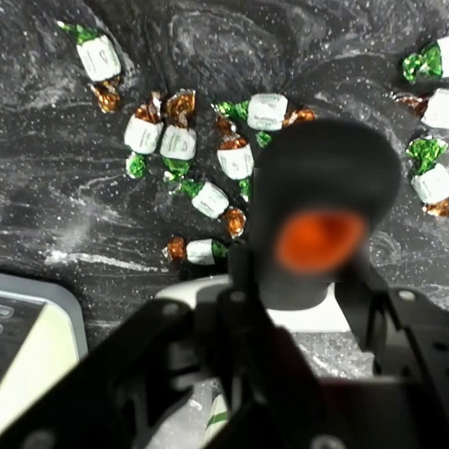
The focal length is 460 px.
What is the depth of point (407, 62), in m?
0.25
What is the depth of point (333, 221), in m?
0.12
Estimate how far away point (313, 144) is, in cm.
11.4
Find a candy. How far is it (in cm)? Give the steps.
Position in the image: (144, 128)
Endpoints: (126, 128), (158, 139)
Size in pixels = √((158 - 126)² + (139 - 128)²) = 34 px
Actual size ≈ 2.1 cm
Distance from the camera = focal length × actual size / size in pixels = 460 × 2.1 / 34 = 28.4 cm
